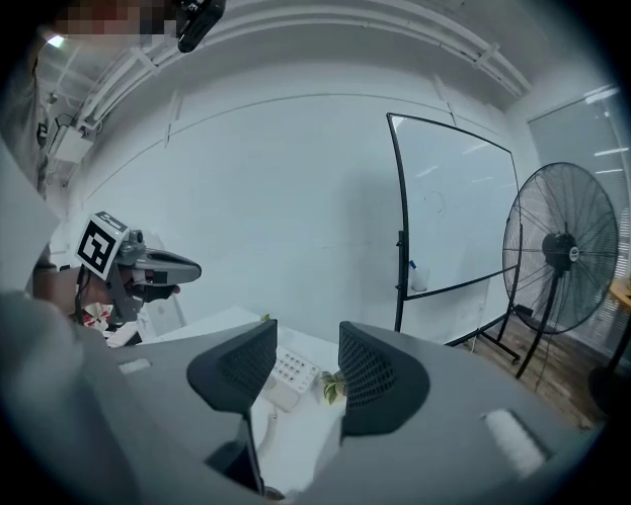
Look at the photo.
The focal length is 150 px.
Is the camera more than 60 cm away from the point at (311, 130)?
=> Yes.
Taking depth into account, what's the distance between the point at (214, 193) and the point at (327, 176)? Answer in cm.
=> 75.1 cm.
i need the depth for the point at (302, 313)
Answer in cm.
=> 96.7 cm.
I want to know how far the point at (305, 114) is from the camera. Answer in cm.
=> 79.3 cm.
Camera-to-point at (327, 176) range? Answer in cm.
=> 85.3 cm.
